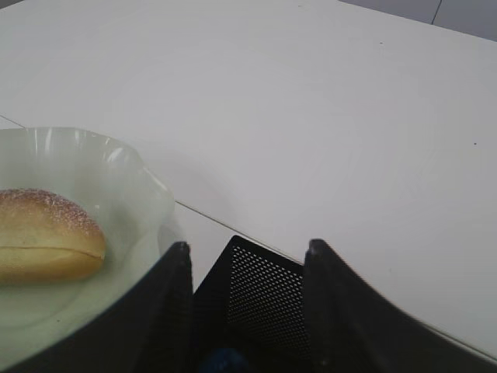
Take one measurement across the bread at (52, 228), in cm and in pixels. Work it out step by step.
Actual size ≈ 5.9 cm
Opposite edges: (52, 193), (52, 281)
Apparent size = 281 − 193 = 88 px
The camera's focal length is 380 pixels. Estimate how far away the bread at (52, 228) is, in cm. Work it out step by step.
Distance = focal length × actual size ÷ apparent size = 380 × 5.9 ÷ 88 = 25.5 cm
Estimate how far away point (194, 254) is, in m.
0.317
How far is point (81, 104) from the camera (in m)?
0.455
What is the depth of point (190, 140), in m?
0.422
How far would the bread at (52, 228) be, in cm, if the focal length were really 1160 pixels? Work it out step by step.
Distance = focal length × actual size ÷ apparent size = 1160 × 5.9 ÷ 88 = 77.8 cm
